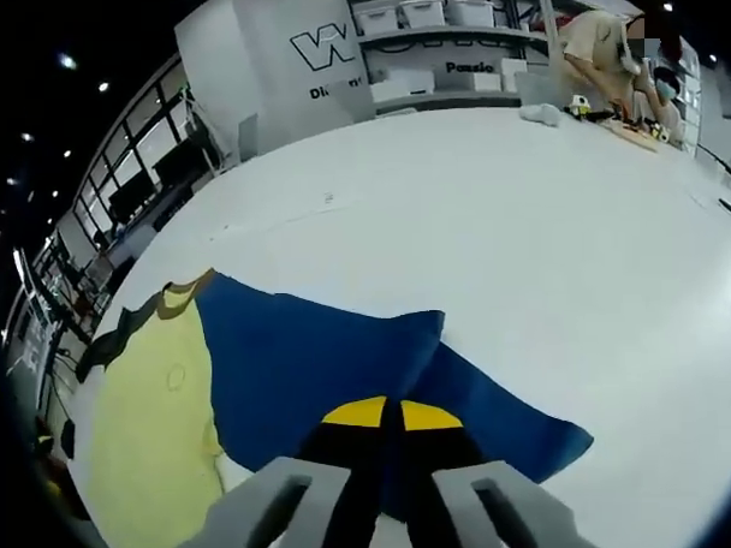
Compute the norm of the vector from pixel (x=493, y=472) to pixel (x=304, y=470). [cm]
5.5
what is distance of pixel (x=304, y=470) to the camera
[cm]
5.6
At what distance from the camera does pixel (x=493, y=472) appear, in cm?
4.9
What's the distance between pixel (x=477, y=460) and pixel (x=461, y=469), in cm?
0.8
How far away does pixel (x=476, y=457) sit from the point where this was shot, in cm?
5.9
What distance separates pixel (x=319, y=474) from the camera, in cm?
5.5
